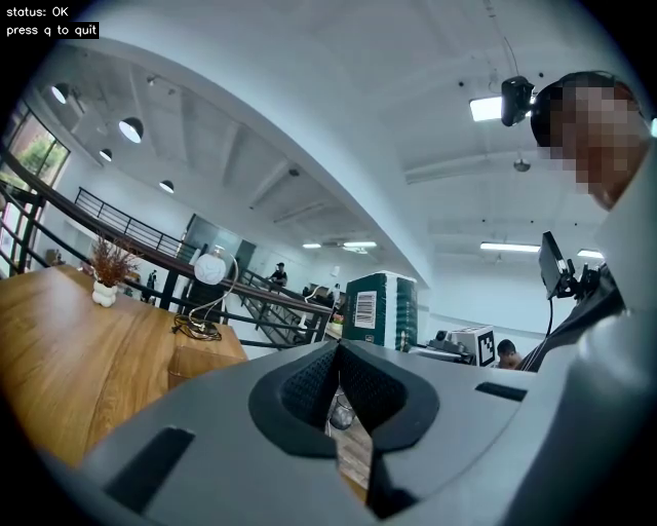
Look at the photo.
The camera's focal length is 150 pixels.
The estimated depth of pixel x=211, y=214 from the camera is 4.5 m.
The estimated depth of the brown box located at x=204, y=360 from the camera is 0.4 m.
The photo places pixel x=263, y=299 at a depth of 1.1 m.
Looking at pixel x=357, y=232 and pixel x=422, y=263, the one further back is pixel x=357, y=232.
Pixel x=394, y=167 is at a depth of 2.2 m.
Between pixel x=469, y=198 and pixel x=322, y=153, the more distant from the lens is pixel x=469, y=198.
